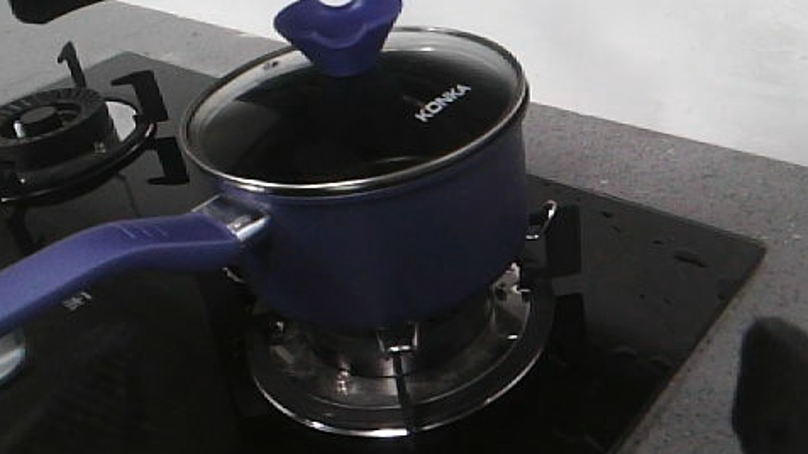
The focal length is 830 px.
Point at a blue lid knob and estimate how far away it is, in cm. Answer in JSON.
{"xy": [339, 38], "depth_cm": 38.3}
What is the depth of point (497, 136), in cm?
37.1
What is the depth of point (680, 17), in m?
0.586
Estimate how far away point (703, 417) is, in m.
0.407
